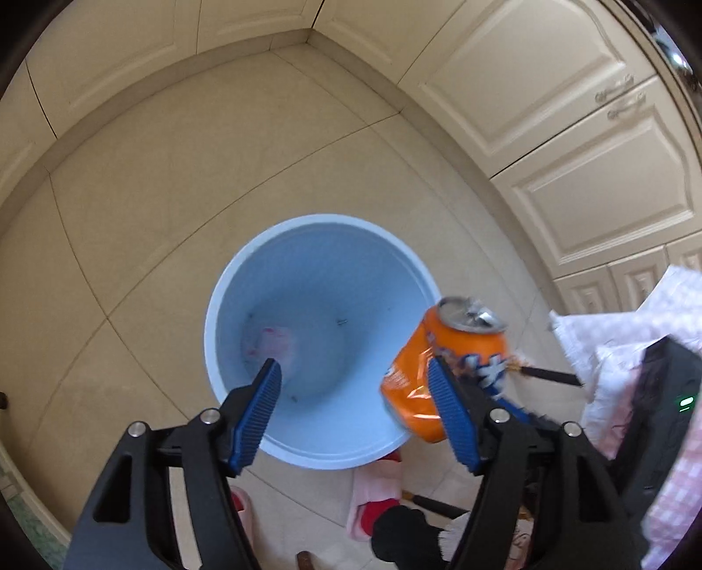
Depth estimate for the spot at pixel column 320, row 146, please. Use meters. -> I'd say 0.582 meters.
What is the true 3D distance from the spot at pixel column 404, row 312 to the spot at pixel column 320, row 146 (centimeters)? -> I'd say 47.7 centimeters.
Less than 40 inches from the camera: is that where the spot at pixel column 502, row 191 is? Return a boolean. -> true
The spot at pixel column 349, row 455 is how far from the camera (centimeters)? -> 22.0 centimeters, roughly.
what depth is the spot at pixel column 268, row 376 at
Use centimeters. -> Close to 10.0 centimeters.
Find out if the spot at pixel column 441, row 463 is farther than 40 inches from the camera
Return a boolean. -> false
